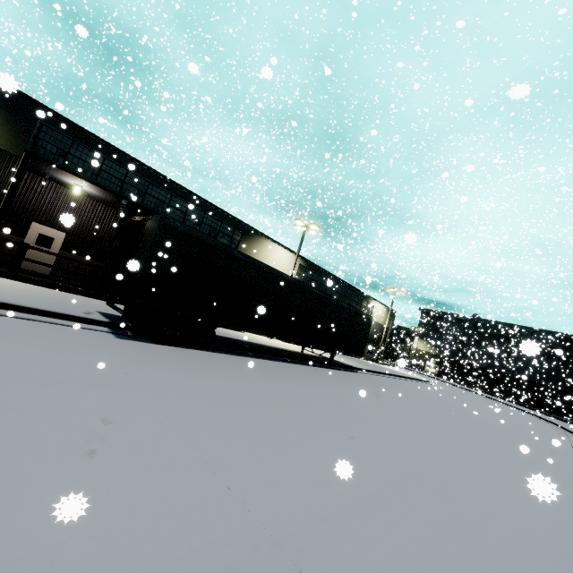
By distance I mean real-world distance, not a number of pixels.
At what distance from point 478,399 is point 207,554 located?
38.1 m

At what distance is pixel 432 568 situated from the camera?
2855 millimetres

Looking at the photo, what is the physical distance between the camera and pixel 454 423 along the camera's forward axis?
11.6m

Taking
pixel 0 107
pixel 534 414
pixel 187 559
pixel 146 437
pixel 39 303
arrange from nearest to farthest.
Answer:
pixel 187 559
pixel 146 437
pixel 39 303
pixel 0 107
pixel 534 414

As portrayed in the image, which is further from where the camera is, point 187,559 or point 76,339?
point 76,339

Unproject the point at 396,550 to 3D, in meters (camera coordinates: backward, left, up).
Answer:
(-2.93, -1.12, -2.70)

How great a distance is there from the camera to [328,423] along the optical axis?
6465 mm

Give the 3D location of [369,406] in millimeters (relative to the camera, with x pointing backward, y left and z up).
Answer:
(-9711, -2807, -4051)

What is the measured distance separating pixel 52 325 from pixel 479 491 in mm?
10249

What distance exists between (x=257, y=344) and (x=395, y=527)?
1235 cm

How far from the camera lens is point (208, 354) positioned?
1004 cm

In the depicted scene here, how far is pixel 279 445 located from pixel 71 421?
9.35 feet

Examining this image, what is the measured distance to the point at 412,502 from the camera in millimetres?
4020

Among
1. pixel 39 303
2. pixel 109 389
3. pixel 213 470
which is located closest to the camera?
pixel 213 470

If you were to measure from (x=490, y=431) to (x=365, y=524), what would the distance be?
12.5m

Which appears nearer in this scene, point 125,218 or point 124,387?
point 124,387

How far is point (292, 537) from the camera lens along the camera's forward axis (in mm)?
2678

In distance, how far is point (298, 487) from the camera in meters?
3.52

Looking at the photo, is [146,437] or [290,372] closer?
[146,437]

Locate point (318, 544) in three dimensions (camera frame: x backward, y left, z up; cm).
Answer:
(-269, -30, -243)

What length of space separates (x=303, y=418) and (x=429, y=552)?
336 centimetres

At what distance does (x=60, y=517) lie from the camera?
0.89 m

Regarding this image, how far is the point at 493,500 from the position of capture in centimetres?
500
